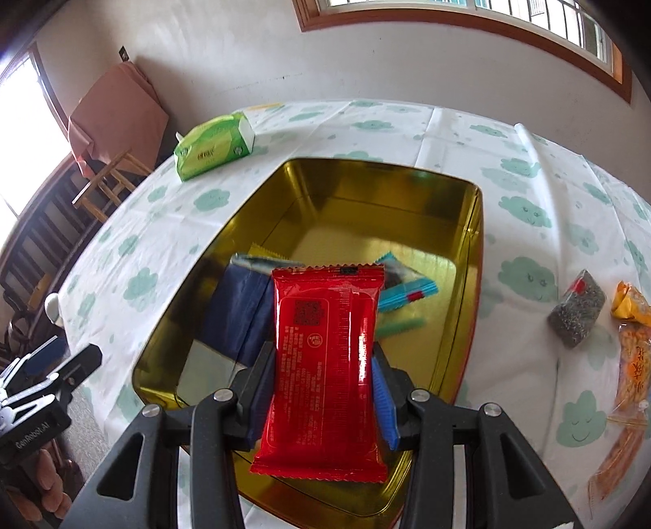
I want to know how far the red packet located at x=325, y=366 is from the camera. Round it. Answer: 11 centimeters
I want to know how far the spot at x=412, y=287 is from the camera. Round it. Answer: 14 centimeters
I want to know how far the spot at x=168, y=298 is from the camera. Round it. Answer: 22 centimeters
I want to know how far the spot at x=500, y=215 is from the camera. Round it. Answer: 19 centimeters
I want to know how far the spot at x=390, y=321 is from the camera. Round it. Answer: 17 centimeters
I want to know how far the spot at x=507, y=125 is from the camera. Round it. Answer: 30 centimeters
